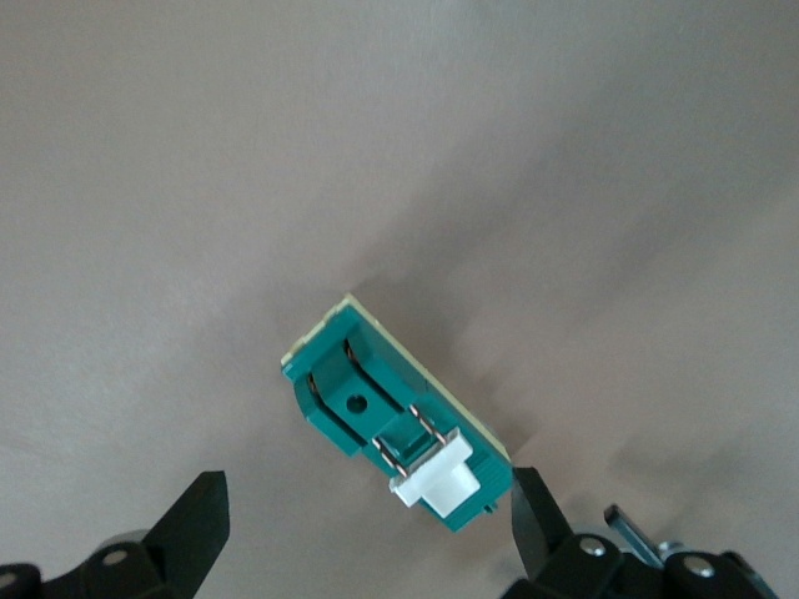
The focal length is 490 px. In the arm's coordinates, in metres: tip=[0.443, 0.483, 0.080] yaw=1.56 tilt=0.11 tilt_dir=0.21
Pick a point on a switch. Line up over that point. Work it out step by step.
Switch: at (375, 387)
Going straight down, the gripper lands at: (373, 427)
Error right in the picture: about 0.001 m
Error up in the picture: about 0.016 m
Picture right, in the arm's axes = (cos(yaw), sin(yaw)) = (cos(1.56), sin(1.56)) = (0.011, 1.000)
Picture up, in the arm's axes = (-sin(yaw), cos(yaw)) = (-1.000, 0.011)
Move = error right * picture right + error up * picture up = 0.001 * (0.011, 1.000) + 0.016 * (-1.000, 0.011) = (-0.016, 0.001) m
Target = tip + move = (0.443, 0.483) + (-0.016, 0.001) = (0.427, 0.484) m
Length of the move = sqrt((-0.016)^2 + 0.001^2) = 0.016 m
Lined up already (within 0.02 m)? 0.016 < 0.02, so yes
